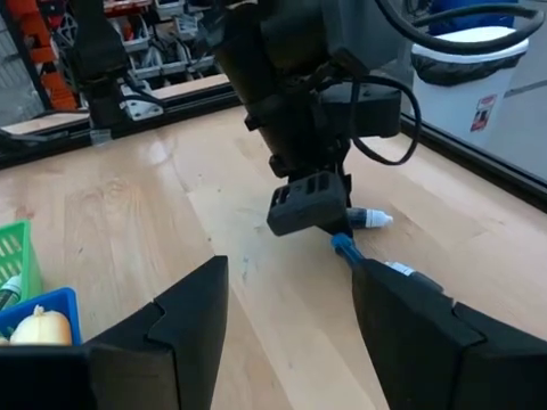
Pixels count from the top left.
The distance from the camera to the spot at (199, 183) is 44.8cm.
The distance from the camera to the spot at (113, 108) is 54.8cm.
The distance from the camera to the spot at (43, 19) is 195.7cm.
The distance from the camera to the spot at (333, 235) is 34.4cm.
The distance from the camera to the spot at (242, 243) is 36.0cm.
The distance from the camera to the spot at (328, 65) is 22.9cm.
